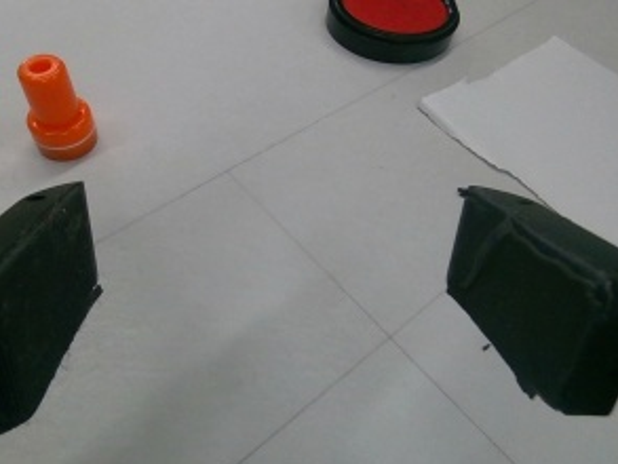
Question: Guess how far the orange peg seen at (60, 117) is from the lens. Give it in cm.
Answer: The orange peg seen at (60, 117) sits 17.9cm from the camera.

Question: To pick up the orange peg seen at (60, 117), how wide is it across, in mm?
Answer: From the image, the width of the orange peg seen at (60, 117) is estimated at 23mm.

